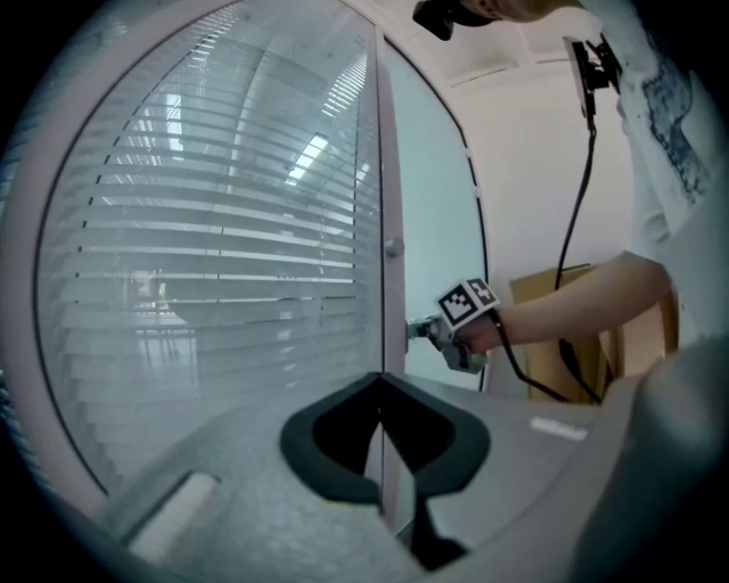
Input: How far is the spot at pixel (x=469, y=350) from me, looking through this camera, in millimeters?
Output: About 268 millimeters.
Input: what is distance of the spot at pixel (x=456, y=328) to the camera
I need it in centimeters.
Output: The camera is 25.6 centimeters from the spot at pixel (x=456, y=328).
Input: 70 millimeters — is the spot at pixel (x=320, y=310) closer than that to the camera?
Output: no
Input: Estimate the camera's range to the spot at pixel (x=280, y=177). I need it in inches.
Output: The camera is 5.8 inches from the spot at pixel (x=280, y=177).
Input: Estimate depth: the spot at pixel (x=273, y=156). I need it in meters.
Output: About 0.139 meters.
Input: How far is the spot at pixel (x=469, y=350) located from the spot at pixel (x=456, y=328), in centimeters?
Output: Around 5.9 centimeters.
